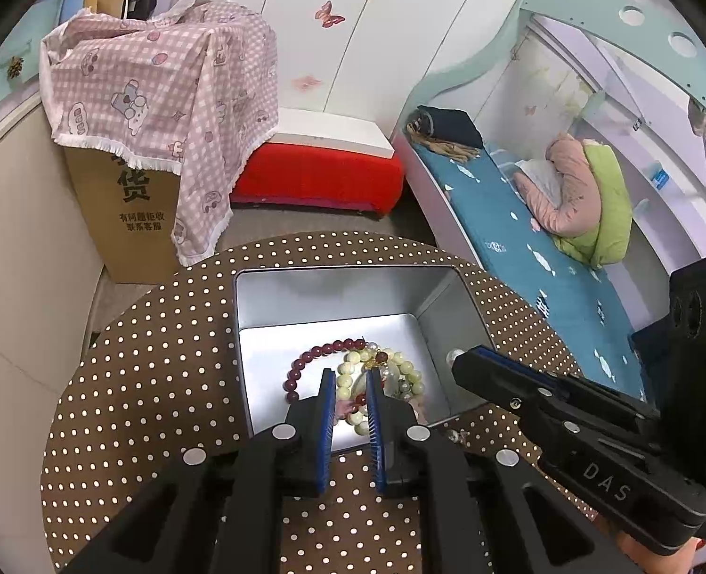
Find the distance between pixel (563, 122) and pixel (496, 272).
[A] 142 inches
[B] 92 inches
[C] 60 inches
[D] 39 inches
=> C
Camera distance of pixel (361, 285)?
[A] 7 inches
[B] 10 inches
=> A
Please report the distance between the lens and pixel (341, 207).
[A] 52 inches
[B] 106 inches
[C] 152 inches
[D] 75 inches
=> A
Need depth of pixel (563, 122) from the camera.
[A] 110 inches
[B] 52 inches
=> B
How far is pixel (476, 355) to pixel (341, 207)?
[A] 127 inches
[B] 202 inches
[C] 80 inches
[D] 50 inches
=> D
